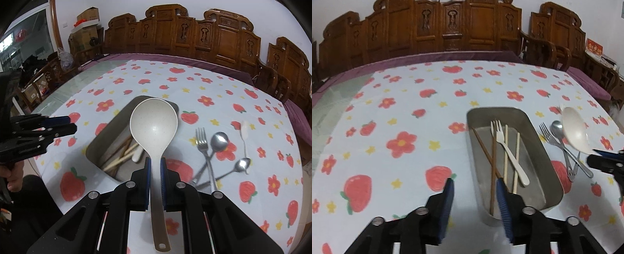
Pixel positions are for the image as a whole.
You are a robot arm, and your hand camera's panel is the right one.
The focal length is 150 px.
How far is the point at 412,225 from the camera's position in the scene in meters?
0.061

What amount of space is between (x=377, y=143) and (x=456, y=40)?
1.140 metres

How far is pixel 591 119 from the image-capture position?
398mm

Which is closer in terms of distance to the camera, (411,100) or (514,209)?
(514,209)

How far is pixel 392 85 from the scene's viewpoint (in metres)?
0.487

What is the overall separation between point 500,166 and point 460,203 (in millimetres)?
98

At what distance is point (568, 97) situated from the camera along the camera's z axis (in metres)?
0.483

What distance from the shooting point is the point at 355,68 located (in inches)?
41.22

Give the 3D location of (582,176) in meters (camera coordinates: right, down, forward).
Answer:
(0.244, 0.099, 0.241)

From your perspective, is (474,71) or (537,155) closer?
(537,155)

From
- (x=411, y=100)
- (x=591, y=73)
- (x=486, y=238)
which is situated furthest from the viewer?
(x=591, y=73)

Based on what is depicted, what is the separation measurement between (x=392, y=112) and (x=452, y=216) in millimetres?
305

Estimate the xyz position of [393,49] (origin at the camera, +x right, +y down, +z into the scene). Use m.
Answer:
(-0.657, -0.698, 1.093)

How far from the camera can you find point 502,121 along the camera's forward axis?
0.322 m

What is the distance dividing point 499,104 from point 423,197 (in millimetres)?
298

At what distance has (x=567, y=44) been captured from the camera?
1147 mm

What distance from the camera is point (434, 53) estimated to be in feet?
3.636
